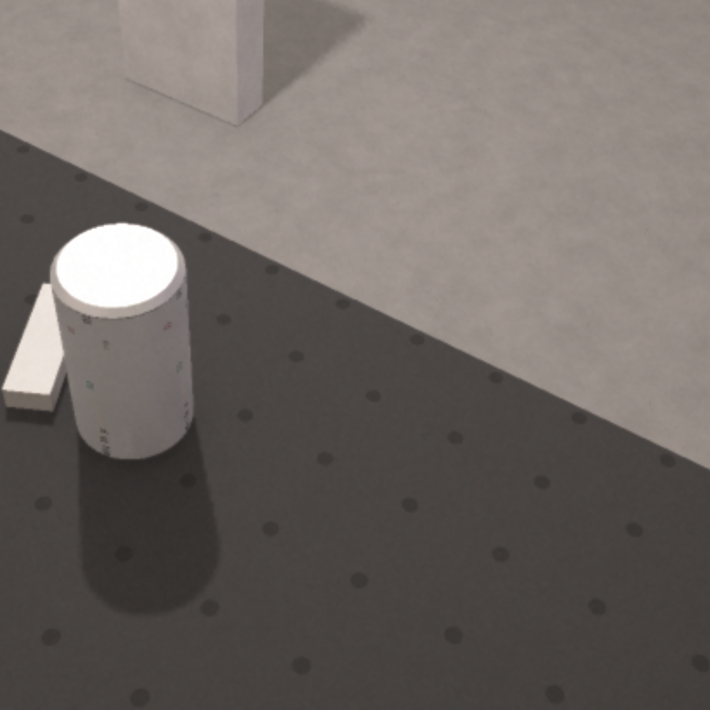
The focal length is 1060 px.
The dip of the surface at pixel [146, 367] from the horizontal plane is 90 deg.
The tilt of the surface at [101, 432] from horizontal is 90 deg.
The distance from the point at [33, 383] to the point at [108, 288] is 4.9in.
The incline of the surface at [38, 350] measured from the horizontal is 0 deg.
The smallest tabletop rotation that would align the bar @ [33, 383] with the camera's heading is 1 deg.
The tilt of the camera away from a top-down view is 41 deg.
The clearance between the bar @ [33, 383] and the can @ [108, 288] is 0.6in.
